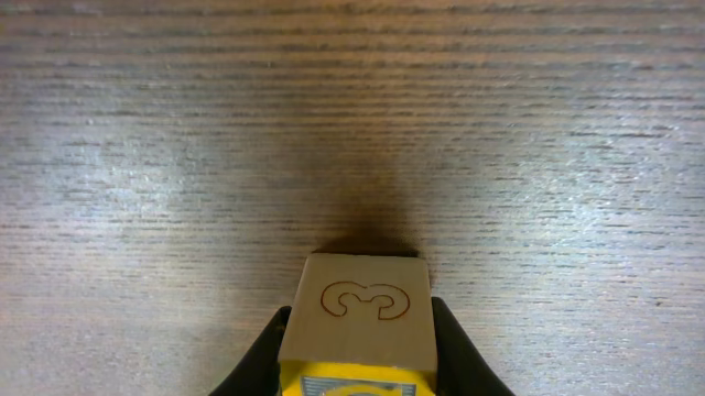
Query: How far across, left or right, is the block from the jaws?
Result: right: 0.002 metres
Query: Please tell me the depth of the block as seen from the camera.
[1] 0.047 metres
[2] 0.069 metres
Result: [2] 0.069 metres
